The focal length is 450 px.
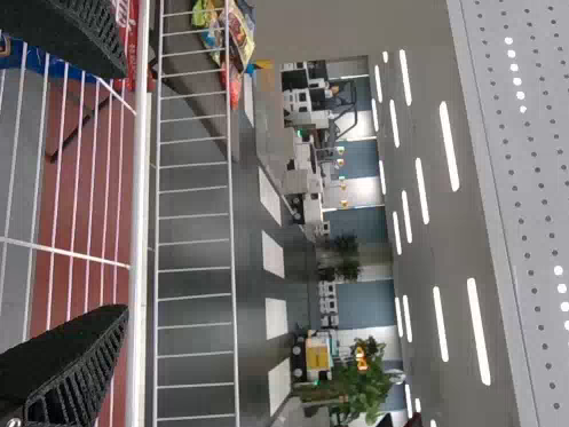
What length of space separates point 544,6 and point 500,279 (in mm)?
302

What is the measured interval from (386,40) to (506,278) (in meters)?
2.110

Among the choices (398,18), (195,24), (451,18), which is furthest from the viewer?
(398,18)

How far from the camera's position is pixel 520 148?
426 mm

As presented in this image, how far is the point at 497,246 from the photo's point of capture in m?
0.406

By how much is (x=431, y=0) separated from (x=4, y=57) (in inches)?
80.37

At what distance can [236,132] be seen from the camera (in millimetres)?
1770

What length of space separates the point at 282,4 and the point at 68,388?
2186 millimetres

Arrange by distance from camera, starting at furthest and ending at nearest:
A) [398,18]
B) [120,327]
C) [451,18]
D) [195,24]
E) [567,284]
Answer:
[398,18] → [195,24] → [451,18] → [567,284] → [120,327]

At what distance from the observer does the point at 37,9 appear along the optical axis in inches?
4.54

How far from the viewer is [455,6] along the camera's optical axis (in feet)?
1.533

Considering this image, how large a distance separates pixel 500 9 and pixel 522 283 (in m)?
0.291

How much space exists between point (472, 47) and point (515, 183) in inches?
6.05

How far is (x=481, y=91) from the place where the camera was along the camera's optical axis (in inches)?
17.47

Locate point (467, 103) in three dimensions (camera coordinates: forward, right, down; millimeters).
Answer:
(442, 185, -112)

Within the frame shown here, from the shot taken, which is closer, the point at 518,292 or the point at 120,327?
the point at 120,327

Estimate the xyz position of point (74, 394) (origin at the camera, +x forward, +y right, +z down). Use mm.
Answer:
(127, -57, 49)

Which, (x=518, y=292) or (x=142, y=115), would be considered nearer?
(x=518, y=292)

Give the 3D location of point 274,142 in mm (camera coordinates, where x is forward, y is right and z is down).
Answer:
(6255, -137, -993)

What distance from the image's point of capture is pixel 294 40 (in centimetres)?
227.1

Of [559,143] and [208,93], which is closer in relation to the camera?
[559,143]

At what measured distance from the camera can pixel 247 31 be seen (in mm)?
1589

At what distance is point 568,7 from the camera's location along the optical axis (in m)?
0.455
